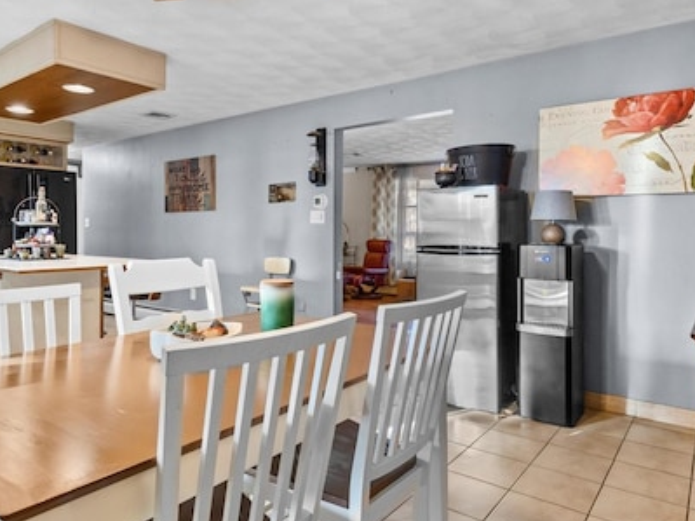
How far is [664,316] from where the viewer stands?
130 inches

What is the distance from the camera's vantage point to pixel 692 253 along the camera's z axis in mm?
3217

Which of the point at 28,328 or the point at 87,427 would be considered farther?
the point at 28,328

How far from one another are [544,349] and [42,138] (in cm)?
541

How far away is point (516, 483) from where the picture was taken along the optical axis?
8.38ft

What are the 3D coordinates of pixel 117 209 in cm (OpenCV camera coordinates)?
(-311, -69, 698)

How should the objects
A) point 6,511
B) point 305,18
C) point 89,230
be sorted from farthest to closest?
1. point 89,230
2. point 305,18
3. point 6,511

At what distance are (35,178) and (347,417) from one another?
5339 millimetres

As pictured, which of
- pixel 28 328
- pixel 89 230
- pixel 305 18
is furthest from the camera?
pixel 89 230

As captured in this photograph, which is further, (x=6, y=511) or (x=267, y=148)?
(x=267, y=148)

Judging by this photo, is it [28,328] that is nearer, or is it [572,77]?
[28,328]

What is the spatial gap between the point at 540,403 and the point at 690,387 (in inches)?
33.5

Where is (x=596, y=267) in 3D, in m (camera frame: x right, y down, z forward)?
(1.58, 0.04, 3.50)

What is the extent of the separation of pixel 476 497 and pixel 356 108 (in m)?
3.31

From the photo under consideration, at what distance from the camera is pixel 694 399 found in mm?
3251

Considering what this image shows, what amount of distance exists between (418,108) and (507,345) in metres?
1.98

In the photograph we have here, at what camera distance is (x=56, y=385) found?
50.7 inches

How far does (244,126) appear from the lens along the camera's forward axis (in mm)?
5484

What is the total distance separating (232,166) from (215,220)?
0.65m

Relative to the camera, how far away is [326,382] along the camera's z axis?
1209mm

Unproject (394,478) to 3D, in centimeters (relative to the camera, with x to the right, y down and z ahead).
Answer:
(13, 64, 162)

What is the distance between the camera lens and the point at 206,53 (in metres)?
3.60

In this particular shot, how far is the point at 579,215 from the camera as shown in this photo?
3.56 meters
